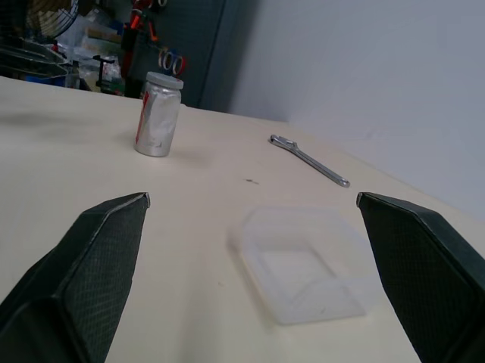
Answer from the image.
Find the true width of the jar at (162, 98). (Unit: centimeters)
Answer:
roughly 4.9 cm
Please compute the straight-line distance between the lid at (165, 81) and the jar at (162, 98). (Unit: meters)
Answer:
Estimated: 0.023 m.
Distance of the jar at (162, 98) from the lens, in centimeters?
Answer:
40.3 cm, roughly.
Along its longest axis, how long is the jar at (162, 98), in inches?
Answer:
About 4.4 in.
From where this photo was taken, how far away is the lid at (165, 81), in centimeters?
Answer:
I'd estimate 39.4 cm.
